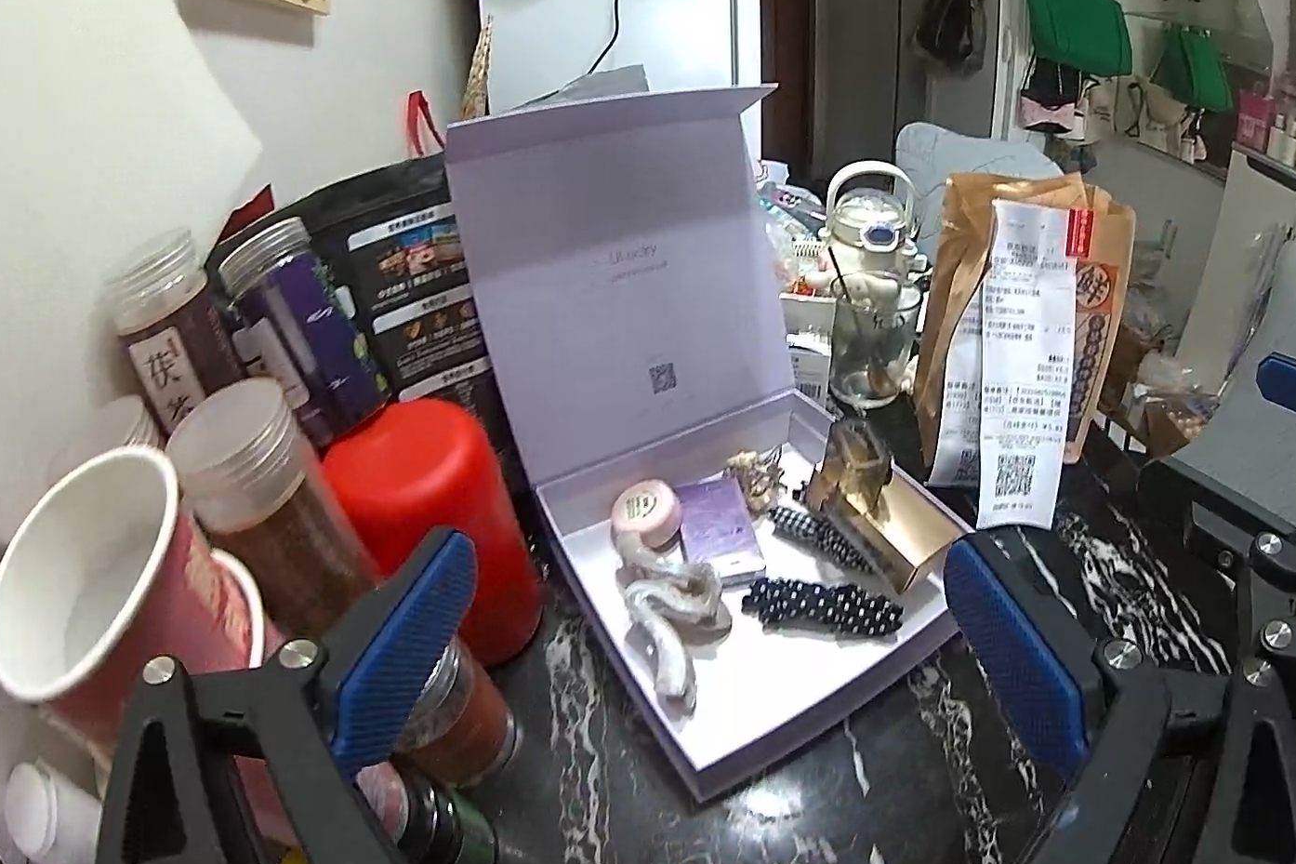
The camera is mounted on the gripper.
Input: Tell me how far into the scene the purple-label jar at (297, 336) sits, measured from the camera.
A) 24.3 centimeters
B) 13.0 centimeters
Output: A) 24.3 centimeters
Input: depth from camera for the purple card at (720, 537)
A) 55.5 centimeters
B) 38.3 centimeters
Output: B) 38.3 centimeters
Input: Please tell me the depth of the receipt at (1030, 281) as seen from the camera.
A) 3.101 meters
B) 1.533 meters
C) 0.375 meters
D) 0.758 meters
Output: C) 0.375 meters
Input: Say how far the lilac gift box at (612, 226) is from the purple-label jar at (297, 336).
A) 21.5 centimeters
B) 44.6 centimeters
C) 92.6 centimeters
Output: A) 21.5 centimeters
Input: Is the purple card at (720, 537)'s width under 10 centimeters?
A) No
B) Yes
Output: B) Yes
